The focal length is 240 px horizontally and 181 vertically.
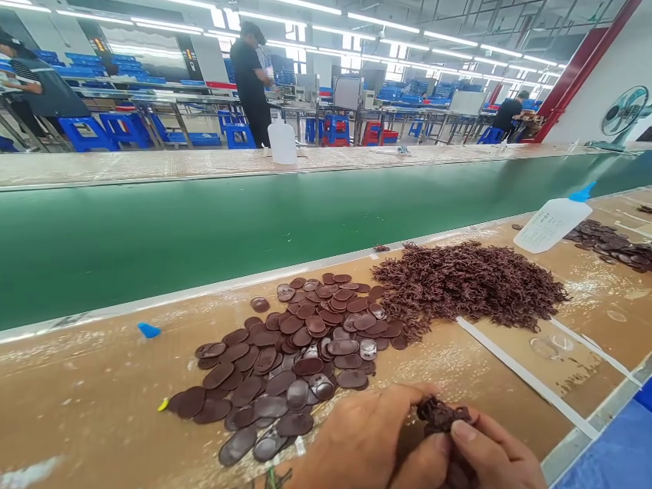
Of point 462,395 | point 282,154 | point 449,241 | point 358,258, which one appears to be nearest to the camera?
point 462,395

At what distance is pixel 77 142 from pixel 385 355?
423.7 cm

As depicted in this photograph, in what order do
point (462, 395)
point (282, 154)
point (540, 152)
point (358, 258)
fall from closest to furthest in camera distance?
point (462, 395), point (358, 258), point (282, 154), point (540, 152)

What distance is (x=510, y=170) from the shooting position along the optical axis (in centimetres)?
152.8

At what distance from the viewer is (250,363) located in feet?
0.963

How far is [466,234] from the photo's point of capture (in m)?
0.563

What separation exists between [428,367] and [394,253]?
0.888 feet

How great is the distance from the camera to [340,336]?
317 mm

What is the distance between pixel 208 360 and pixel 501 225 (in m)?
0.722

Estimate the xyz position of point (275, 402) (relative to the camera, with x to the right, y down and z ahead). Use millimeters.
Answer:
(-51, 220, 256)

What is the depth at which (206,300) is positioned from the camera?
0.388 metres

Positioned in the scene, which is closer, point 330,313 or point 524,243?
point 330,313

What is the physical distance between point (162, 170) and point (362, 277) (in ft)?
2.742

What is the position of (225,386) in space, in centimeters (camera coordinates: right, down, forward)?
(-10.9, 20.8, 27.7)

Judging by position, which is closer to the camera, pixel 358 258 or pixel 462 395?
pixel 462 395

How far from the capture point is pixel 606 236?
1.773 ft

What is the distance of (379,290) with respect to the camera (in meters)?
0.396

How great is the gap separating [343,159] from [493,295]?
97.4 centimetres

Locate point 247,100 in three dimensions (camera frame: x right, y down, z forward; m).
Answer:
(-0.810, -2.034, 2.733)

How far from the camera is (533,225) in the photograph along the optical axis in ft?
1.533

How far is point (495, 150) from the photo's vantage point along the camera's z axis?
4.955 feet

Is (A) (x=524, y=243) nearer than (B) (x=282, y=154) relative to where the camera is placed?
Yes

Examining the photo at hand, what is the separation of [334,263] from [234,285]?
177 mm
